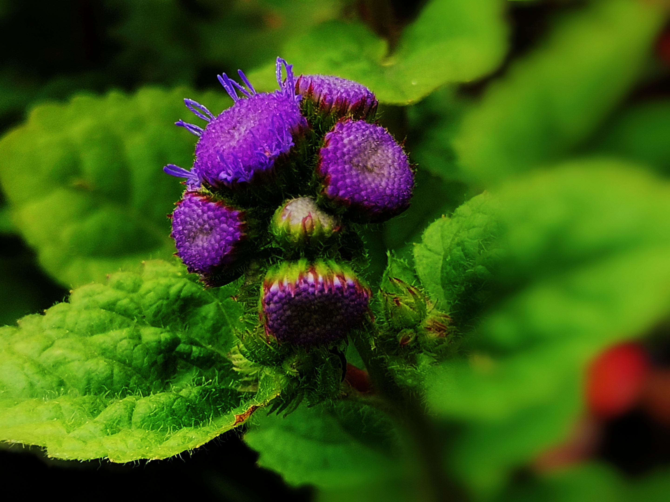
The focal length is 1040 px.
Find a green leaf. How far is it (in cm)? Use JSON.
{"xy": [327, 445], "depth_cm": 6.9}
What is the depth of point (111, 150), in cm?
8.0
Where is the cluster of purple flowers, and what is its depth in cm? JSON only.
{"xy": [308, 212], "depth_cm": 5.4}
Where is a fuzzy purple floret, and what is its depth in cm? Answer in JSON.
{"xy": [244, 132], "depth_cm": 5.5}
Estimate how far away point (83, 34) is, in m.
0.098
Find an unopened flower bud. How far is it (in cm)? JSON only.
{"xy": [311, 302], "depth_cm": 5.3}
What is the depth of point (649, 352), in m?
0.089
